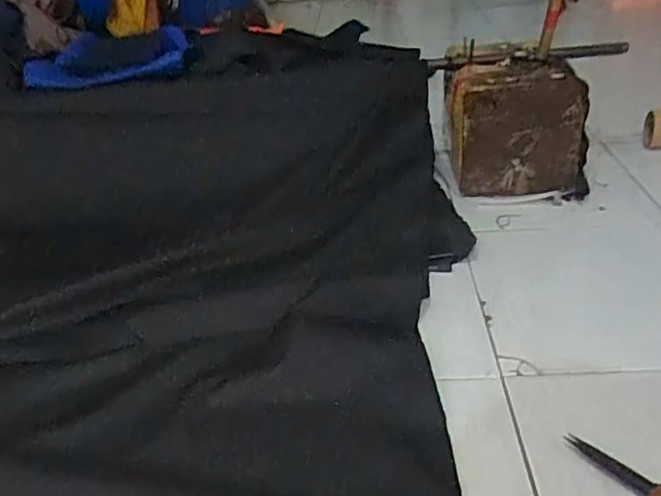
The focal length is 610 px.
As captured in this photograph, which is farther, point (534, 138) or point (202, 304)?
point (534, 138)

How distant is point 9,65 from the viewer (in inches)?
81.38

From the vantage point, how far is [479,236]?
119.5cm

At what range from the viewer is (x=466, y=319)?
1.082 m

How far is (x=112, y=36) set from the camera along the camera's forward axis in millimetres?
2154

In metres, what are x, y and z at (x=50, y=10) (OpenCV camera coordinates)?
(-0.924, -0.783, 2.028)

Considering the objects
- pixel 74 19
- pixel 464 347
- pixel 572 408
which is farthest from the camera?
pixel 74 19

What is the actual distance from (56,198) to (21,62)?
713mm

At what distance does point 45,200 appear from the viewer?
164.6 centimetres

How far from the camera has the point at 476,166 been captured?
131.5 centimetres

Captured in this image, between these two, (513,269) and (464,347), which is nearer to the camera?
(464,347)

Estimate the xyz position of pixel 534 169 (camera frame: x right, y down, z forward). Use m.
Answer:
(0.427, -0.164, 1.288)

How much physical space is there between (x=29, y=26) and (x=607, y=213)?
1.869 meters

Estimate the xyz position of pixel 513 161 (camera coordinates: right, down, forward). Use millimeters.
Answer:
(381, -180, 1280)

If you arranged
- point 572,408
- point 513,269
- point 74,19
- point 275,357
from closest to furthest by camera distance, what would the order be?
point 572,408
point 275,357
point 513,269
point 74,19

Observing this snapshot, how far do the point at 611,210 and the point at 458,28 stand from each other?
102.7cm

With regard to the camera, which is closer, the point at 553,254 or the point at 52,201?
the point at 553,254

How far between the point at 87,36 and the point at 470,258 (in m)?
1.617

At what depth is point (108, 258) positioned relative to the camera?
1.794 metres

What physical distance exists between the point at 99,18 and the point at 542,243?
5.524 feet

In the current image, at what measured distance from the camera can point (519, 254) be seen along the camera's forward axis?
1.239 metres

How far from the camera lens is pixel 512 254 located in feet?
4.037

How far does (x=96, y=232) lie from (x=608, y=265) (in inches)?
52.98
